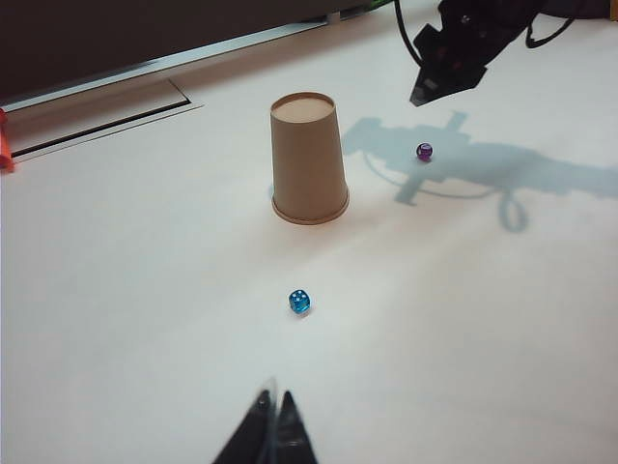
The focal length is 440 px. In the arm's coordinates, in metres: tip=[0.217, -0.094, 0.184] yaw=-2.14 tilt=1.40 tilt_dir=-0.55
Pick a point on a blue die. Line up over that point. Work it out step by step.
Blue die: at (298, 302)
Going straight down, the gripper lands: below the image
Offset right in the image ≈ -0.023 m
Offset up in the image ≈ 0.161 m
Image right, in the arm's axes = (cos(yaw), sin(yaw)) = (cos(-2.14), sin(-2.14)) = (-0.539, -0.842)
Image up, in the arm's axes = (-sin(yaw), cos(yaw)) = (0.842, -0.539)
Move = offset right · image right + offset up · image up = -0.023 · (-0.539, -0.842) + 0.161 · (0.842, -0.539) = (0.148, -0.067) m
Goal = tip + move = (0.217, -0.094) + (0.148, -0.067) = (0.365, -0.161) m
Distance to move = √(0.148² + (-0.067)²) = 0.162 m
Already lined up (within 0.02 m)? 0.162 ≥ 0.02, so no
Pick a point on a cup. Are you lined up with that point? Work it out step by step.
Cup: at (309, 158)
Going straight down, the gripper lands: below the image
Offset right in the image ≈ -0.010 m
Offset up in the image ≈ 0.259 m
Image right, in the arm's axes = (cos(yaw), sin(yaw)) = (cos(-2.14), sin(-2.14)) = (-0.539, -0.842)
Image up, in the arm's axes = (-sin(yaw), cos(yaw)) = (0.842, -0.539)
Move = offset right · image right + offset up · image up = -0.010 · (-0.539, -0.842) + 0.259 · (0.842, -0.539) = (0.223, -0.131) m
Goal = tip + move = (0.217, -0.094) + (0.223, -0.131) = (0.440, -0.225) m
Distance to move = √(0.223² + (-0.131)²) = 0.259 m
Lined up (within 0.02 m)? 0.259 ≥ 0.02, so no
